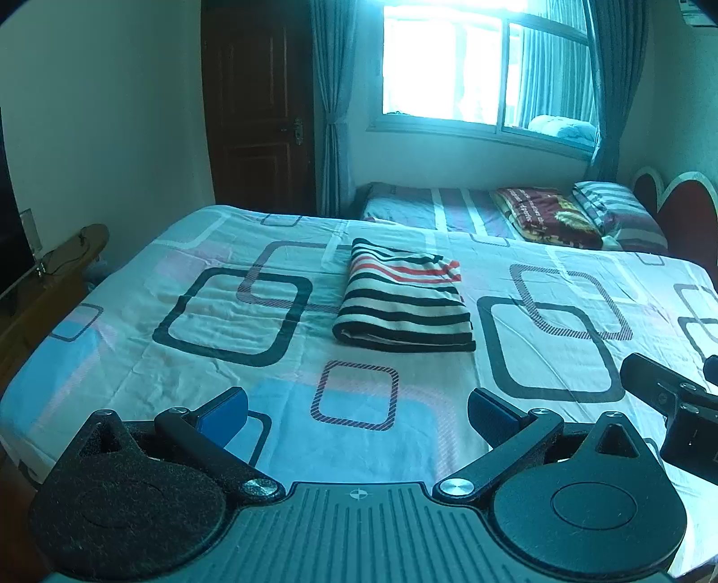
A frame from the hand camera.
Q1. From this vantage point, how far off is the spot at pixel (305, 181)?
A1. Around 2.24 metres.

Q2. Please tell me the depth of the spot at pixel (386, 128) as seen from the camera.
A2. Around 1.99 metres.

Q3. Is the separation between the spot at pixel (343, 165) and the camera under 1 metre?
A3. Nope.

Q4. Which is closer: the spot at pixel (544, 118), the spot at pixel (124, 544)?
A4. The spot at pixel (124, 544).

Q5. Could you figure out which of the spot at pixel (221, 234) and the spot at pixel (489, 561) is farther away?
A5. The spot at pixel (221, 234).

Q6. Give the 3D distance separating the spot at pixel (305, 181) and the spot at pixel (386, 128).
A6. Around 0.68 metres.

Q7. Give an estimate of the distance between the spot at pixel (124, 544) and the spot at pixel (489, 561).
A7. Around 0.06 metres.

